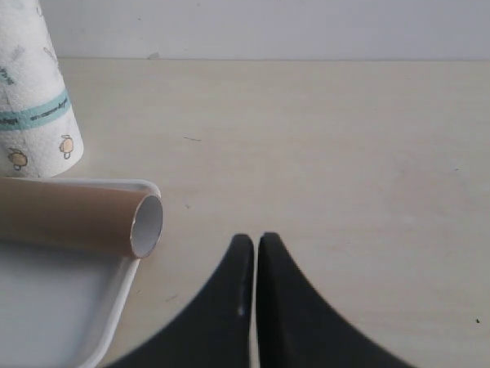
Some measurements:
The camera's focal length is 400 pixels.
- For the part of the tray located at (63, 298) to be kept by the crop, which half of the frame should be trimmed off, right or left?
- right
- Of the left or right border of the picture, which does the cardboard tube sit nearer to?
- left
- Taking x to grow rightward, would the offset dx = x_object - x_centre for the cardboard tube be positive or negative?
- negative
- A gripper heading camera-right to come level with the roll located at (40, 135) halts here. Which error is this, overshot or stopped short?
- overshot
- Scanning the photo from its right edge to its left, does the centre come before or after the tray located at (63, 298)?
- before
